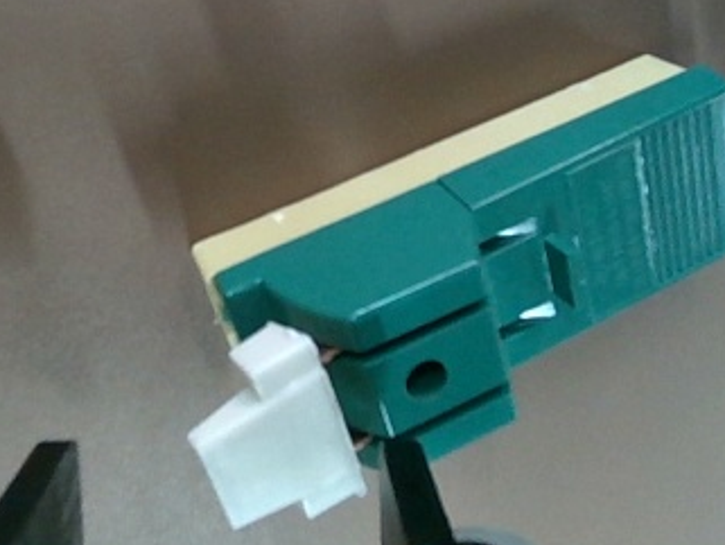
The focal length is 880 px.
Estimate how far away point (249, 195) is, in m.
0.189
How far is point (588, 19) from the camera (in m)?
0.199
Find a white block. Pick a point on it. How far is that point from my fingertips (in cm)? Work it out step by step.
Where the fingertips would meet: at (228, 494), depth ≈ 16.4 cm
White block: at (281, 430), depth ≈ 15.3 cm
Forward = object depth - fingertip depth = 15.3 - 16.4 = -1.1 cm
Right of the fingertips ≈ 1.0 cm
Down from the fingertips ≈ -1.5 cm
Total distance = √(forward² + right² + down²) = √((-1.1)² + 1.0² + (-1.5)²) = 2.1 cm
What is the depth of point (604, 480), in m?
0.256
